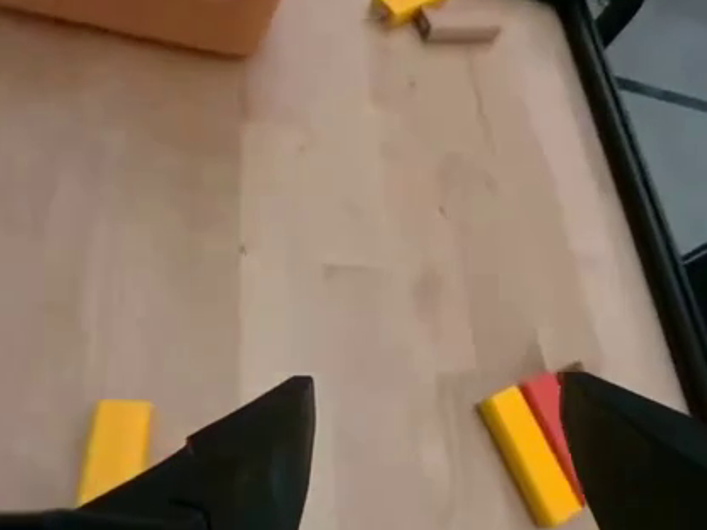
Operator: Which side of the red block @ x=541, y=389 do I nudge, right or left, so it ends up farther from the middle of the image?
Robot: left
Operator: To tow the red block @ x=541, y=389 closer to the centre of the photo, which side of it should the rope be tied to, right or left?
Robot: left
